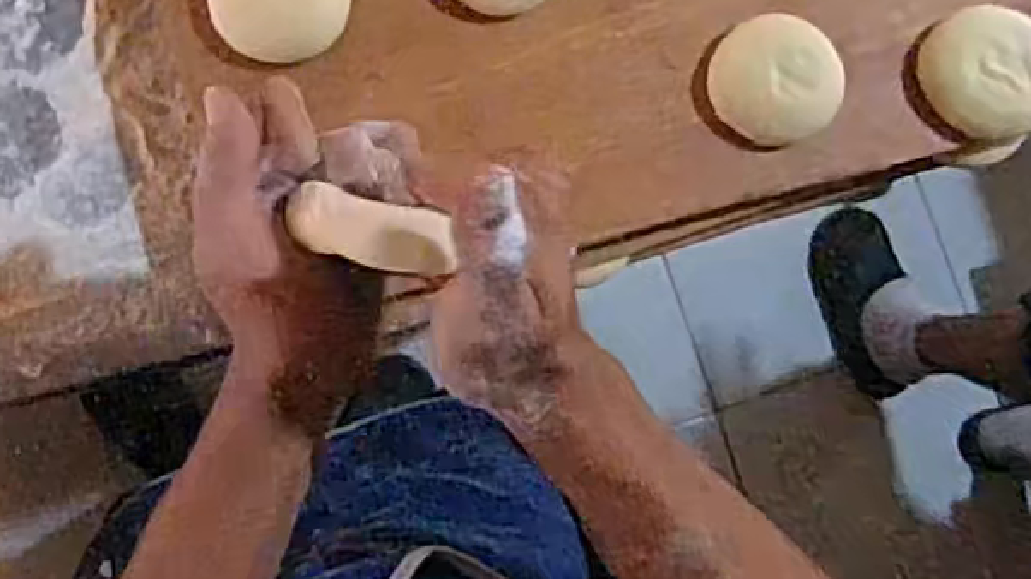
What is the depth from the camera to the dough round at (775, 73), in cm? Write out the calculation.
Edges: (704, 82), (846, 82)
Real size across the line of sight ≈ 6.6 cm
Size in the image = 846 - 704 = 142 px
Focal length ≈ 1030 px
Distance = focal length × real size / size in the image = 1030 × 6.6 / 142 = 47.9 cm
